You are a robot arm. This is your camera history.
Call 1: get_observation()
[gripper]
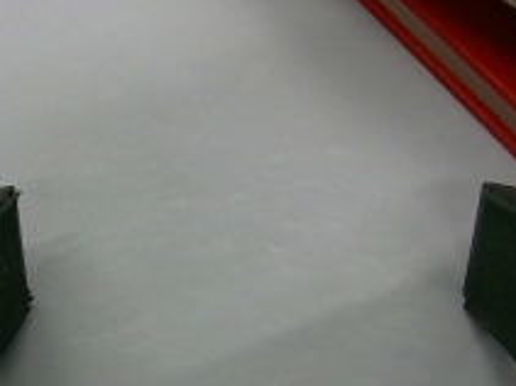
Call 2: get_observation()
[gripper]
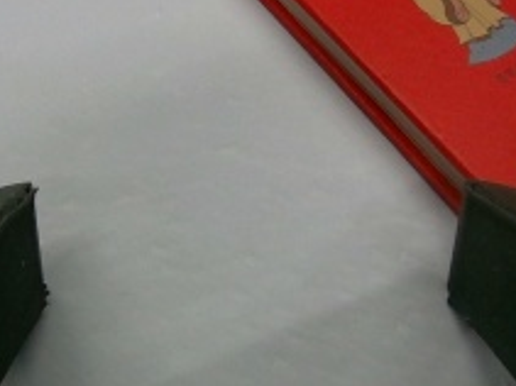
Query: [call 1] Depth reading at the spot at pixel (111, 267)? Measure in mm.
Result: Looks like 103 mm.
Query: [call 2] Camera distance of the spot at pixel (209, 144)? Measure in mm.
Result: Depth: 118 mm.
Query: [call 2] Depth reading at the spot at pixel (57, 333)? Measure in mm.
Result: Close to 96 mm.
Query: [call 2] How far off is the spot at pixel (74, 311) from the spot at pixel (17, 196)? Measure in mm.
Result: Straight line: 29 mm.
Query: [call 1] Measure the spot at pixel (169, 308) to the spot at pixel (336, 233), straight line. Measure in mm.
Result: Best guess: 37 mm.
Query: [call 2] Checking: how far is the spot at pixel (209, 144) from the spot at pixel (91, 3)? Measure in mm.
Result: 54 mm
